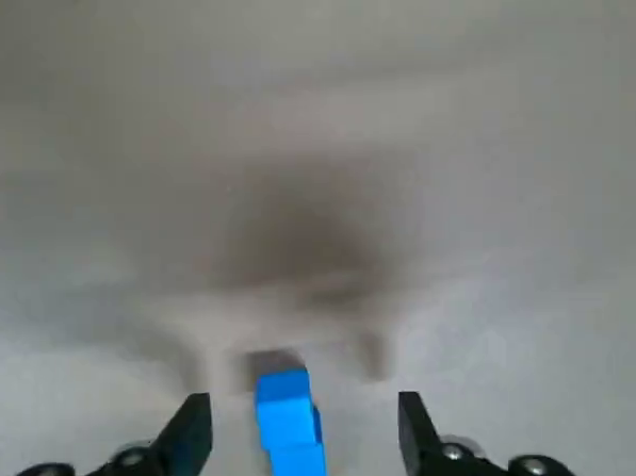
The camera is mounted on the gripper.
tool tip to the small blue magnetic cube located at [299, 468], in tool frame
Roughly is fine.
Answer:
0cm left, 2cm down and 1cm back to reach the small blue magnetic cube located at [299, 468].
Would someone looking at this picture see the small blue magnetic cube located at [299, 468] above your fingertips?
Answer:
No.
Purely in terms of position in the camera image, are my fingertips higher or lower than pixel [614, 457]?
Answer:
The fingertips are higher in the camera image.
